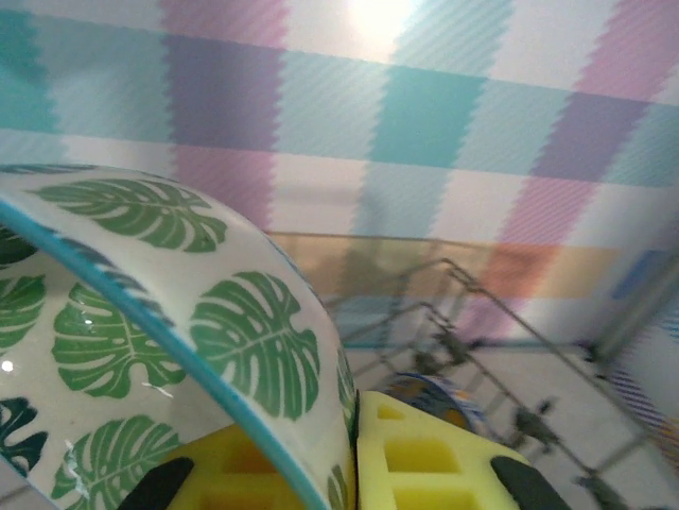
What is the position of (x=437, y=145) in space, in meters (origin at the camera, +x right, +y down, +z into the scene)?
(0.097, -0.105, 0.391)

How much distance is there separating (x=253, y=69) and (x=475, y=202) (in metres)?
0.258

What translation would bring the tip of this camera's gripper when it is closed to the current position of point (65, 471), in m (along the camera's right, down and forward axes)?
(-0.081, 0.028, 0.029)

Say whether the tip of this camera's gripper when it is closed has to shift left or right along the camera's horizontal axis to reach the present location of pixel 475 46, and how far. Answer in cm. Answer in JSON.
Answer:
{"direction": "right", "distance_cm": 11.4}

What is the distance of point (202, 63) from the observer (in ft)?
1.043

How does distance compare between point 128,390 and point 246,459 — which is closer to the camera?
point 246,459

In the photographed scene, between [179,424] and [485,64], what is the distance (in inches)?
13.86

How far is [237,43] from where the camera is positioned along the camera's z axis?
31.2 centimetres

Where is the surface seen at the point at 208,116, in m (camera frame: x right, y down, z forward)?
(-0.104, -0.116, 0.344)

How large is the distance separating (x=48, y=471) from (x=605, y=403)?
61.5cm

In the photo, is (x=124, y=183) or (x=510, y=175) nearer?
(x=124, y=183)

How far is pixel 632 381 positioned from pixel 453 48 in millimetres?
545

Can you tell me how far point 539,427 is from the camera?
0.394 metres

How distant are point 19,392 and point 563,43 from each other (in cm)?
42.2

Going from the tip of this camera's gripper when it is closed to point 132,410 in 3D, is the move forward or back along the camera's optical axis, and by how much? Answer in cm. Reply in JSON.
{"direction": "forward", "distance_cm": 3.8}

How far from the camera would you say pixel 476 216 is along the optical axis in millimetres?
452

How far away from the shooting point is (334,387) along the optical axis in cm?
7.2

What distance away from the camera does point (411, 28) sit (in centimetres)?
32.2

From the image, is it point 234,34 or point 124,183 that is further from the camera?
point 234,34

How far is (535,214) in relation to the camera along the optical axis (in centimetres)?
46.2

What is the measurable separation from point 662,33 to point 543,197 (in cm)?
16.6

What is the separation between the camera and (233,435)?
71mm

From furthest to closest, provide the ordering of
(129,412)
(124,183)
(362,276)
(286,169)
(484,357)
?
(484,357) > (362,276) > (286,169) > (129,412) > (124,183)

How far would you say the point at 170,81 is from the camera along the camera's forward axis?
0.323 meters

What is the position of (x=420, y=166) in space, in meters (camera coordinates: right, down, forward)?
(0.083, -0.087, 0.403)

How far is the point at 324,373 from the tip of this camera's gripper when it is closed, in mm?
28

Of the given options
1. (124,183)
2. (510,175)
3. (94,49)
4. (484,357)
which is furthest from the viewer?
(484,357)
